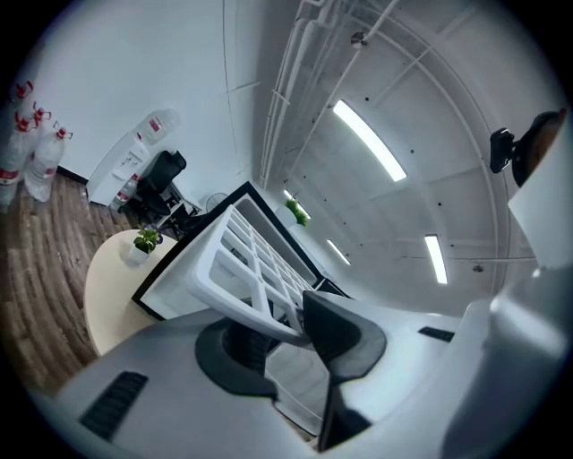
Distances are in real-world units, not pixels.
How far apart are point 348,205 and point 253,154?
10.202 feet

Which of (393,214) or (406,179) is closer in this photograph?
(406,179)

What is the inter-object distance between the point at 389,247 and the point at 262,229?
4526mm

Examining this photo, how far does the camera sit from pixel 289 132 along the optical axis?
294.6 centimetres

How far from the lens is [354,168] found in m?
2.730

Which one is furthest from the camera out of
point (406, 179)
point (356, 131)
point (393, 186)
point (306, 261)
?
point (393, 186)

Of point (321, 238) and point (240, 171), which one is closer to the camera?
point (240, 171)

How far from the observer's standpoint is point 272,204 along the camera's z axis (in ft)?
17.187

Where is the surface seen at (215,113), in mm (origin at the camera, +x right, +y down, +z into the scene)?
(-1091, -1771, 1548)

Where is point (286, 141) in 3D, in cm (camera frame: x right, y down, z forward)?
(0.5, -236.1, 325.5)

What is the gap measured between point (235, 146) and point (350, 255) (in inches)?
210.98

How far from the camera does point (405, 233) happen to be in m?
2.744

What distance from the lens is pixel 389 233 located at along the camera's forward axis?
3165mm

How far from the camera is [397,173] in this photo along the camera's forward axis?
4.286 ft

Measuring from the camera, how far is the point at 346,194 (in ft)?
11.696

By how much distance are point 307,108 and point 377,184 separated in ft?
7.130

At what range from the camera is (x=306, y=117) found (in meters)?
2.459

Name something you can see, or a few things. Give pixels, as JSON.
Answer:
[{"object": "fridge", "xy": [116, 171]}, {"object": "shelf", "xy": [243, 269]}]
